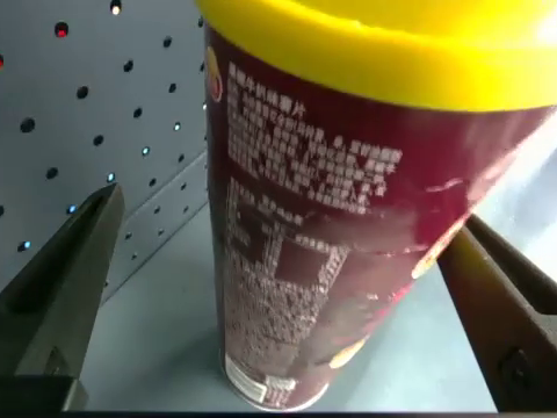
Q: Estimate the camera's range to the spot at pixel (60, 172). Round it. Spell it out.
A: Six inches
Q: How far is the spot at pixel (451, 355) from me, looking through this camera? Round it. Spell it out.
A: Nine inches
Q: Let me check the distance from the spot at pixel (202, 366) to the spot at pixel (28, 57). Round it. Spell it out.
A: Seven inches
Q: Not the pixel distance, the real one: how far is the spot at pixel (170, 383) from the spot at pixel (60, 172)? Round it. Spell it out.
A: Five inches
Q: What's the camera-distance offset of the spot at pixel (202, 366) beyond the spot at pixel (28, 57)? Round it. Spell it out.
A: Three inches
Q: Measured from the camera, is the spot at pixel (402, 209) farther than the spot at pixel (170, 383)? Reply YES or NO.
A: NO
Q: What's the range from the camera to the spot at pixel (428, 339)? Round it. Spell it out.
A: Nine inches
Q: How far is the spot at pixel (402, 209) to the spot at pixel (428, 339)? Round it. Spell it out.
A: Eight inches
